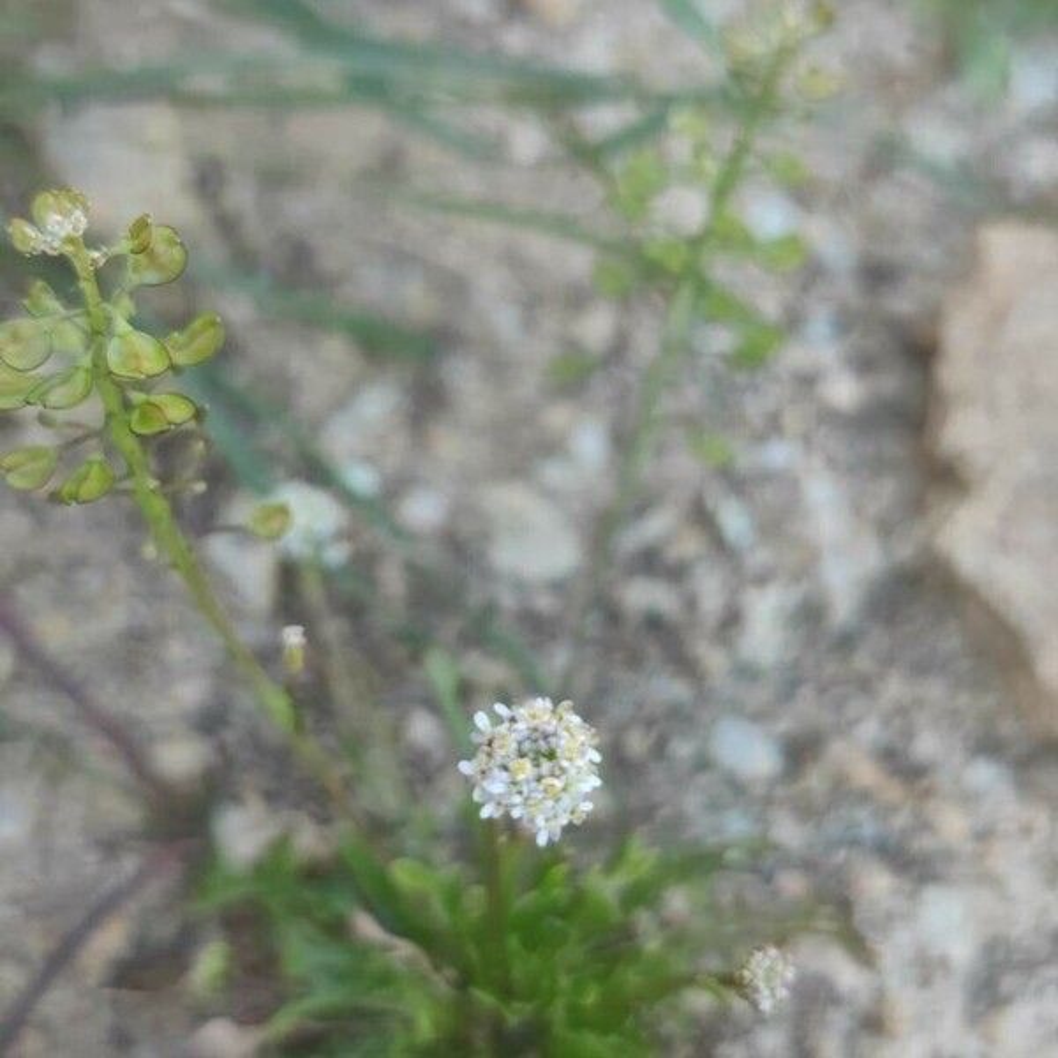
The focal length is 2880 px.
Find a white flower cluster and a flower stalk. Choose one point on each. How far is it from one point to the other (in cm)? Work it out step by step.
White flower cluster: pixel (535, 766), depth ≈ 28.7 cm
Flower stalk: pixel (159, 501), depth ≈ 28.7 cm
Difference in the image plane ≈ 4.6 cm
Depth difference = 28.7 − 28.7 = 0.0 cm
Distance = √(difference in the image plane² + depth difference²) = √(4.6² + 0.0²) = 4.6 cm
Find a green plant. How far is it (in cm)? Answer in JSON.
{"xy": [478, 958], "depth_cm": 32.3}
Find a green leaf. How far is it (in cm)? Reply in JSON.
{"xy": [448, 695], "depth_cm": 34.3}
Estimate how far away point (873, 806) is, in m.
0.36
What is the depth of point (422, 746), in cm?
36.2
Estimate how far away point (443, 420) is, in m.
0.40
